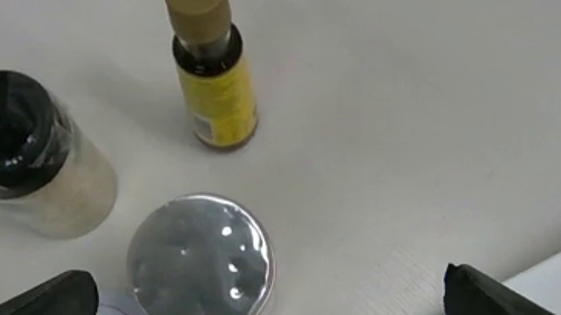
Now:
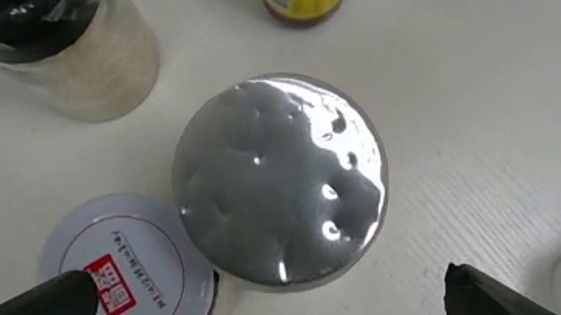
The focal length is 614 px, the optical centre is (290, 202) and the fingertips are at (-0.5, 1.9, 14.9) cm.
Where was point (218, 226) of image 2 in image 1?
[159, 297]
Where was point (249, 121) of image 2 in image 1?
[176, 226]
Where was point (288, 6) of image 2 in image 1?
[213, 138]
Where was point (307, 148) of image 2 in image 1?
[215, 241]
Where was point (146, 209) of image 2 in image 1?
[111, 298]
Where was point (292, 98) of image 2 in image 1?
[204, 208]
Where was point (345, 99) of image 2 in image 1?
[239, 206]
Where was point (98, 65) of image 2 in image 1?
[68, 194]
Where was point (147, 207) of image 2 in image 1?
[112, 297]
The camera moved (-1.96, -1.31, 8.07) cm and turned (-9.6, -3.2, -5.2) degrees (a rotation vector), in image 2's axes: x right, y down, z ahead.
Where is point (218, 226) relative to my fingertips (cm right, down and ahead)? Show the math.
Match in image 1: (159, 297)
Lens distortion: small
Corrected for the turn = (159, 297) rotated by (9.6, 3.2, 5.2) degrees = (192, 183)
Parallax in y = 183 − 226 = -43 px
Pixels from centre = 183 − 202 = -19 px
Depth = (focal length × move down − pixels from centre × move ahead) ÷ parallax = (614 × (-1.31) − (-19) × 8.07) ÷ (-43) = (-804.34 − (-153.33)) ÷ (-43) = -651.01 ÷ (-43) = 15.1 cm
Right of the camera = (x − centre x) × depth ÷ focal length = (218 − 290) × 15.1 ÷ 614 = -1.8 cm
Down from the camera = (y − centre y) × depth ÷ focal length = (226 − 202) × 15.1 ÷ 614 = 0.6 cm
Offset = (right, down, depth) − fingertips = (-1.8, 0.6, 15.1) − (-0.5, 1.9, 14.9) = (-1.3, -1.3, 0.2) cm
Would closing now pinch that exact spot? maybe
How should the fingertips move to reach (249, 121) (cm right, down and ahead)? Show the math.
Match in image 1: (176, 226)
Lens distortion: small
Corrected for the turn = (176, 226) rotated by (9.6, 3.2, 5.2) degrees = (213, 114)
Parallax in x = 213 − 249 = -36 px
Pixels from centre = 213 − 290 = -77 px
Depth = (focal length × move right − pixels from centre × move ahead) ÷ parallax = (614 × (-1.96) − (-77) × 8.07) ÷ (-36) = (-1203.44 − (-621.39)) ÷ (-36) = -582.05 ÷ (-36) = 16.2 cm
Right of the camera = (x − centre x) × depth ÷ focal length = (249 − 290) × 16.2 ÷ 614 = -1.1 cm
Down from the camera = (y − centre y) × depth ÷ focal length = (121 − 202) × 16.2 ÷ 614 = -2.1 cm
Offset = (right, down, depth) − fingertips = (-1.1, -2.1, 16.2) − (-0.5, 1.9, 14.9) = (-0.6, -4.0, 1.3) cm
Would closing now pinch that exact spot? no
